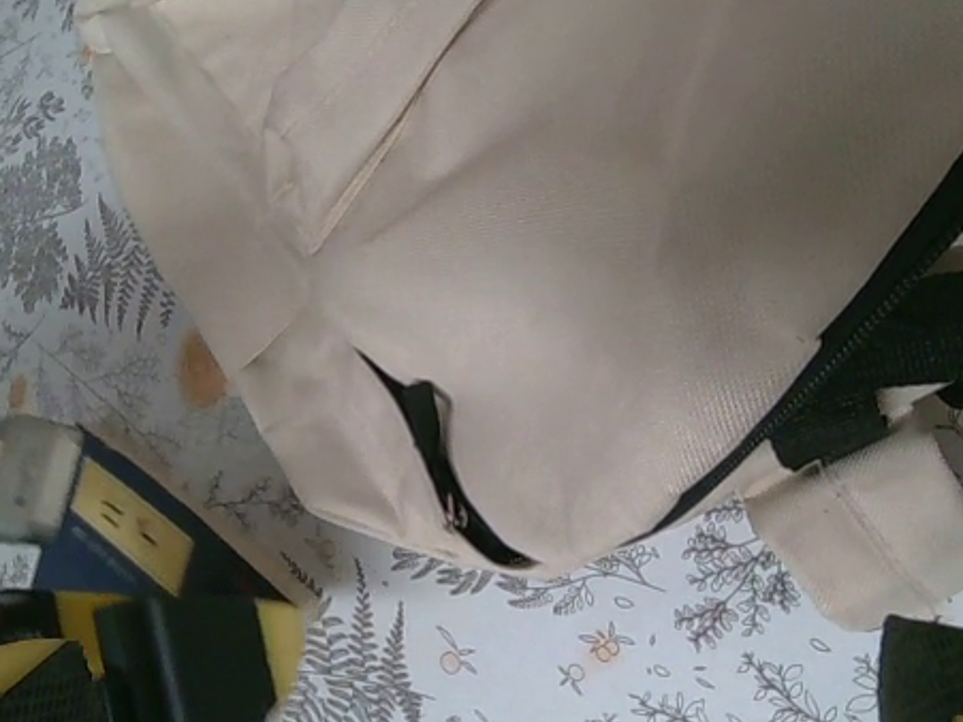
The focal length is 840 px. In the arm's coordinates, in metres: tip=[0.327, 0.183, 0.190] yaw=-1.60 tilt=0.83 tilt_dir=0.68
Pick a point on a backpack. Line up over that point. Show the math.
Backpack: pixel (464, 80)
Spot straight below the gripper: (817, 563)
Gap right in the picture ≈ -0.082 m
Gap up in the picture ≈ 0.141 m
Picture right, in the arm's axes = (cos(yaw), sin(yaw)) = (cos(-1.60), sin(-1.60)) = (-0.029, -1.000)
Picture up, in the arm's axes = (-sin(yaw), cos(yaw)) = (1.000, -0.029)
Move = gap right × picture right + gap up × picture up = -0.082 × (-0.029, -1.000) + 0.141 × (1.000, -0.029) = (0.143, 0.078) m
New position = tip + move = (0.327, 0.183) + (0.143, 0.078) = (0.470, 0.261) m
Length of the move = √(0.143² + 0.078²) = 0.163 m
Lined up before moving (within 0.02 m)? 0.163 ≥ 0.02, so no
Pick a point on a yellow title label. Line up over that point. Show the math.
Yellow title label: pixel (107, 505)
Spot straight below the gripper: (817, 563)
Gap right in the picture ≈ -0.315 m
Gap up in the picture ≈ 0.015 m
Picture right, in the arm's axes = (cos(yaw), sin(yaw)) = (cos(-1.60), sin(-1.60)) = (-0.029, -1.000)
Picture up, in the arm's axes = (-sin(yaw), cos(yaw)) = (1.000, -0.029)
Move = gap right × picture right + gap up × picture up = -0.315 × (-0.029, -1.000) + 0.015 × (1.000, -0.029) = (0.024, 0.315) m
New position = tip + move = (0.327, 0.183) + (0.024, 0.315) = (0.351, 0.498) m
Length of the move = √(0.024² + 0.315²) = 0.316 m
Lined up before moving (within 0.02 m)? 0.316 ≥ 0.02, so no
